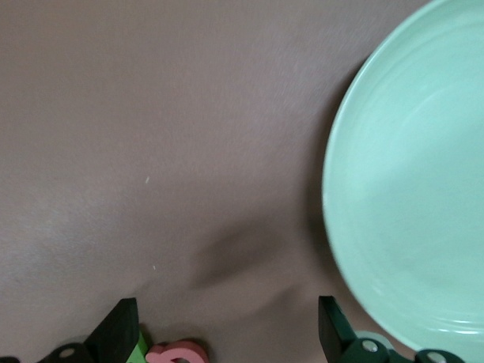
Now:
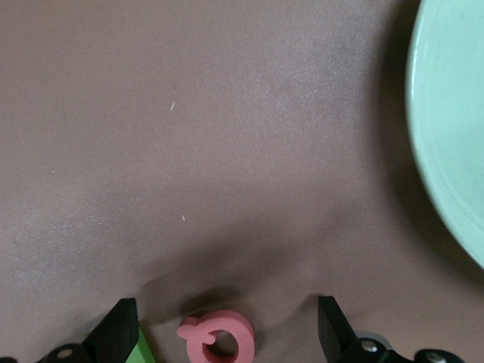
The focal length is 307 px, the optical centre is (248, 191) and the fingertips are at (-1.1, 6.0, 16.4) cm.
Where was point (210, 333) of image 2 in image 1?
[172, 360]
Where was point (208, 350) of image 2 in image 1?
out of view
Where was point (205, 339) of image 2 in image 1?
out of view
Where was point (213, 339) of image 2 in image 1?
out of view
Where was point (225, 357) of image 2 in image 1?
out of view
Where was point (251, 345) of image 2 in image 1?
out of view
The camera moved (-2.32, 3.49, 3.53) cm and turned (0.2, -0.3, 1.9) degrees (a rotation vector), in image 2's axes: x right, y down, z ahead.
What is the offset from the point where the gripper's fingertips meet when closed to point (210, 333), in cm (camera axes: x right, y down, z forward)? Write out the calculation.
Same point in image 1: (172, 360)
Lens distortion: small
With the camera's turn undone = (172, 360) rotated by (-0.2, 0.3, -1.9) degrees = (179, 364)
Disparity in x = 179 - 210 = -31 px
Pixels from centre = 179 - 248 = -69 px
Depth = (focal length × move right - pixels from centre × move ahead) / disparity = (307 × (-2.32) - (-69) × 3.53) / (-31) = (-712.24 - (-243.57)) / (-31) = -468.67 / (-31) = 15.1 cm
Right of the camera = (x - centre x) × depth / focal length = (210 - 248) × 15.1 / 307 = -1.9 cm
Down from the camera = (y - centre y) × depth / focal length = (333 - 191) × 15.1 / 307 = 7.0 cm
Offset = (right, down, depth) - fingertips = (-1.9, 7.0, 15.1) - (-1.1, 6.0, 16.4) = (-0.8, 1.0, -1.3) cm
Would the fingertips close on that exact spot? yes
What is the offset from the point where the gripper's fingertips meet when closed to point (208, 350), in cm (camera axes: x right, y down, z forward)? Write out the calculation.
Same point in image 1: out of view, so can't triangulate
Depth by eye ≈ 15.2 cm
Right of the camera = (x - centre x) × depth / focal length = (208 - 248) × 15.2 / 307 = -2.0 cm
Down from the camera = (y - centre y) × depth / focal length = (350 - 191) × 15.2 / 307 = 7.9 cm
Offset = (right, down, depth) - fingertips = (-2.0, 7.9, 15.2) - (-1.1, 6.0, 16.4) = (-0.9, 1.9, -1.2) cm
Would the fingertips close on that exact spot? no
